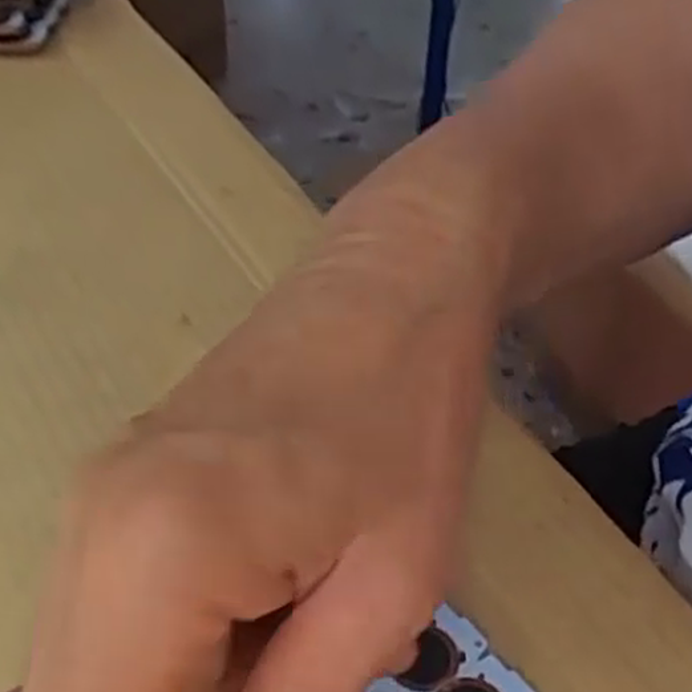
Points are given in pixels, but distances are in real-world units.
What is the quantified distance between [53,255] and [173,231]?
44 millimetres

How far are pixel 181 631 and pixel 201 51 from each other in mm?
1992

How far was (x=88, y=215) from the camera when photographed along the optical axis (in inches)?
14.54

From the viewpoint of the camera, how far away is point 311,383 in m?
0.173

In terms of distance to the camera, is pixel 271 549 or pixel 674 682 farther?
pixel 674 682

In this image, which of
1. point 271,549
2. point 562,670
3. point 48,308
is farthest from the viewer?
point 48,308

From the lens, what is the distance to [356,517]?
0.558 feet

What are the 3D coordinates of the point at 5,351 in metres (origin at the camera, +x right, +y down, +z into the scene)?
(-0.112, 0.002, 0.318)

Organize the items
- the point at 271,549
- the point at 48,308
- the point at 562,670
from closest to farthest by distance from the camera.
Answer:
the point at 271,549
the point at 562,670
the point at 48,308

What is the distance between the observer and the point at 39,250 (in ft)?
1.162

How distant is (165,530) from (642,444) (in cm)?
42.4

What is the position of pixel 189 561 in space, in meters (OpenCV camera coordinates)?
(-0.026, 0.035, 0.156)

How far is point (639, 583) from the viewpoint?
25.9cm

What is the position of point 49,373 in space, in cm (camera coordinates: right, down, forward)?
(-9.6, 0.9, 31.2)

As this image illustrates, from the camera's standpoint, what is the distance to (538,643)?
0.791 ft

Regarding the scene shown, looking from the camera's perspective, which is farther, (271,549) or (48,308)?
(48,308)

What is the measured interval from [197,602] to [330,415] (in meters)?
0.039

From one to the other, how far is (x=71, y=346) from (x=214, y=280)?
0.054 metres

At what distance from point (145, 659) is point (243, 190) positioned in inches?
9.85

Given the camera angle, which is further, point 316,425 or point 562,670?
point 562,670

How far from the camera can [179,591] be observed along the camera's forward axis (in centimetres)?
15.5

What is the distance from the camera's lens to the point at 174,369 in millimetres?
311

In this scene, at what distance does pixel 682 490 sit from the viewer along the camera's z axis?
1.003ft
